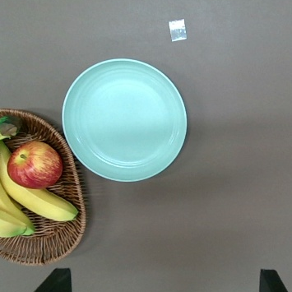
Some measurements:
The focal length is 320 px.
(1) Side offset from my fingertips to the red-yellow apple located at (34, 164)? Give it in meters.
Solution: Roughly 0.221 meters left.
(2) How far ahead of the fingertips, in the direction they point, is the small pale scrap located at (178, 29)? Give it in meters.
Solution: Estimated 0.351 meters.
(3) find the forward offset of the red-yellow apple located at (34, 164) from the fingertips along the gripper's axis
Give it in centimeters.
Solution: Around 32.1 centimeters to go.
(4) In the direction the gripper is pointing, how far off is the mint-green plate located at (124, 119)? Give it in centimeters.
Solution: Roughly 37.2 centimeters.
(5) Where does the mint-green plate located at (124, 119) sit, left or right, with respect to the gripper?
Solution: That's left.
